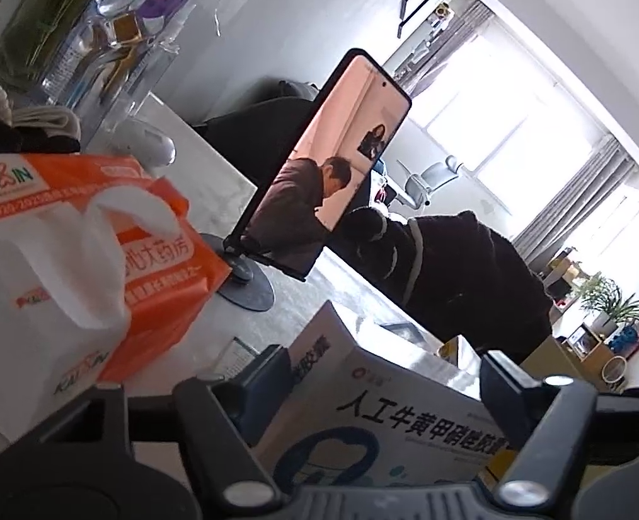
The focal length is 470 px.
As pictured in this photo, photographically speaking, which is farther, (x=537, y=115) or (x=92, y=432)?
(x=537, y=115)

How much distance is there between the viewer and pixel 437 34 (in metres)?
4.056

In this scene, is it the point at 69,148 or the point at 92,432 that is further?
the point at 69,148

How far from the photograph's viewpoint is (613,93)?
319.6cm

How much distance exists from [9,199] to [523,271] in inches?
49.11

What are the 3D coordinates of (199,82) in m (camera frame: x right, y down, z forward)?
(-0.254, -0.355, 0.890)

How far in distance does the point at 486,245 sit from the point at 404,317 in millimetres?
645

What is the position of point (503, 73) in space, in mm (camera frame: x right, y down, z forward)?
(1845, -1923, 4271)

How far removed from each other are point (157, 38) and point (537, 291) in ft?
3.835

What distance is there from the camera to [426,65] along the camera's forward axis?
4360 millimetres

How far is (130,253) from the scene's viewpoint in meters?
0.175

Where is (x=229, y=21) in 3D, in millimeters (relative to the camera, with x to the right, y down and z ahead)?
(-178, -431, 770)

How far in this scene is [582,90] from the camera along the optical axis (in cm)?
336.2

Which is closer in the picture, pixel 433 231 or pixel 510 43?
pixel 433 231

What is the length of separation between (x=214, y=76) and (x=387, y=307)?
0.646 metres

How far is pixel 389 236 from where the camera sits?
1.055 m

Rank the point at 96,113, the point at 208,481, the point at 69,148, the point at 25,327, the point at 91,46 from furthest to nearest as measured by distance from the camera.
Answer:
the point at 96,113
the point at 91,46
the point at 69,148
the point at 25,327
the point at 208,481

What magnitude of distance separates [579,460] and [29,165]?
0.196 metres

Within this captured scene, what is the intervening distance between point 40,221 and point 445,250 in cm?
105.3

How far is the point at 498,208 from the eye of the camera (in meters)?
4.658

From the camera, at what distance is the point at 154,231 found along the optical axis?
188 mm

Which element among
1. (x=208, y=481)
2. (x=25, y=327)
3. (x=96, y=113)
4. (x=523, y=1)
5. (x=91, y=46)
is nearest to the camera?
(x=208, y=481)

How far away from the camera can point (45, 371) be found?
12.2 cm
